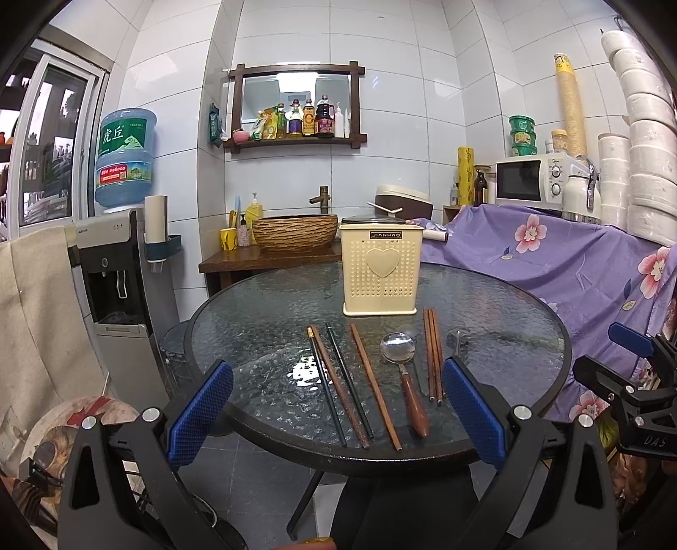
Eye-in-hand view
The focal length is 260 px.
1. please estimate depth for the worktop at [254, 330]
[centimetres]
About 41.3 centimetres.
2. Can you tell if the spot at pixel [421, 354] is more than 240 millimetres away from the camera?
Yes.
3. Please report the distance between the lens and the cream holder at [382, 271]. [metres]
About 0.434 metres.
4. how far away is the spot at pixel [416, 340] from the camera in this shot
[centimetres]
About 36.5 centimetres.
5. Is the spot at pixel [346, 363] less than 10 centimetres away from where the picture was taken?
No.
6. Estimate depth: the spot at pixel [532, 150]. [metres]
About 0.868 metres.
